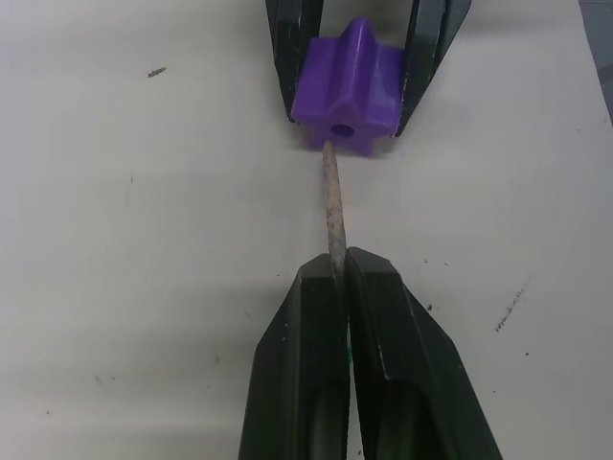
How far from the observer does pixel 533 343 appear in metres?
0.105

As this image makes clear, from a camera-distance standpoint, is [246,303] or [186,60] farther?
[186,60]

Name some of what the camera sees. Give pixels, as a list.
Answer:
- lace (333, 205)

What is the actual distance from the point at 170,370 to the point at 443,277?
0.085 metres

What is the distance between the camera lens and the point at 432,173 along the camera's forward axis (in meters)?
0.122

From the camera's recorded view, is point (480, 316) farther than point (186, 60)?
No

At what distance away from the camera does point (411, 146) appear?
12.5 cm

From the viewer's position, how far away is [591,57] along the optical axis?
13.2 centimetres

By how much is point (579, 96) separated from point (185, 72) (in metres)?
0.141

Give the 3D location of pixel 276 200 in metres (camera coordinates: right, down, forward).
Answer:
(-0.009, -0.009, 0.122)

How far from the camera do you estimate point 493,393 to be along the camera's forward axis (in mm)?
102

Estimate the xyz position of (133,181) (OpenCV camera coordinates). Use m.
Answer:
(-0.059, -0.016, 0.128)

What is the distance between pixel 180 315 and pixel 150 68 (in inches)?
3.73

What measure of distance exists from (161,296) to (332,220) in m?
0.057

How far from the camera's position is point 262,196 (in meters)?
0.122

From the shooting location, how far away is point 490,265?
112 millimetres

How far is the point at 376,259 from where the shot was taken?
8.9cm
